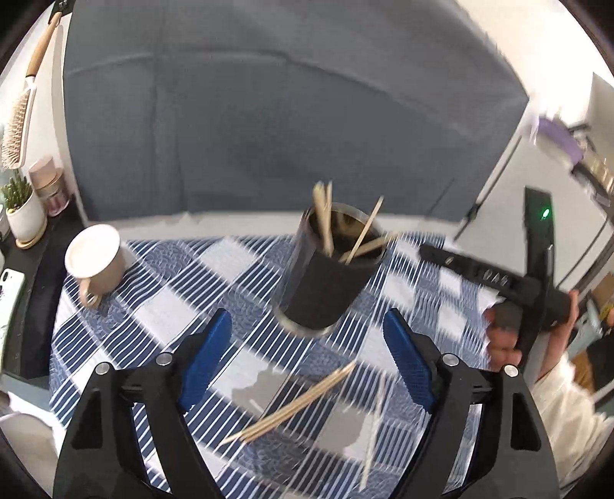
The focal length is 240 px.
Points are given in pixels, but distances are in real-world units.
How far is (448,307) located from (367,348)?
25.7cm

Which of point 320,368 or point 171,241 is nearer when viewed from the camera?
point 320,368

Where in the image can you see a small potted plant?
(21, 207)

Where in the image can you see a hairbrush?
[17, 127]

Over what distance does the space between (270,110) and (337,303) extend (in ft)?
1.000

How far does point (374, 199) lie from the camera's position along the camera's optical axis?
558 mm

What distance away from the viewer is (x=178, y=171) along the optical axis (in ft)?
1.149

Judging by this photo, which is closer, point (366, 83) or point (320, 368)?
point (320, 368)

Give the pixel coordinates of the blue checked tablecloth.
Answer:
(184, 307)

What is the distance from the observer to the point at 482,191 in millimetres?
722

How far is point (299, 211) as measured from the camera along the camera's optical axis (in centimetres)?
51.6

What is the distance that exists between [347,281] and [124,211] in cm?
42.8

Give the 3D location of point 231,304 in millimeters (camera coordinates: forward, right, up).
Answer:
(330, -111, -81)

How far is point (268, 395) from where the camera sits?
0.254m

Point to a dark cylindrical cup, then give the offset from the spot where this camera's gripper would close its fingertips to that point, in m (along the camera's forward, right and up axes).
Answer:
[326,280], offset (0.118, 0.022, 0.002)

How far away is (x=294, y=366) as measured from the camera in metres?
0.293

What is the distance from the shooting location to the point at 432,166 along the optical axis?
52.6 centimetres

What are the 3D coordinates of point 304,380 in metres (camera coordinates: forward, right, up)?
(0.283, -0.003, -0.174)

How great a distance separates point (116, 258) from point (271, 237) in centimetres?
28.5

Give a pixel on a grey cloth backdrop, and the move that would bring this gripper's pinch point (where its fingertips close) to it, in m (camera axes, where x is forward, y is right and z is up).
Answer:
(288, 115), offset (0.211, -0.029, 0.255)

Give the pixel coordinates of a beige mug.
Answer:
(96, 261)

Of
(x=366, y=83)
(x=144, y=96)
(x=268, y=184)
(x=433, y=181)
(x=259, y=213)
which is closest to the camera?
(x=144, y=96)

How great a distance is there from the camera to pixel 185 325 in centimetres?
28.3
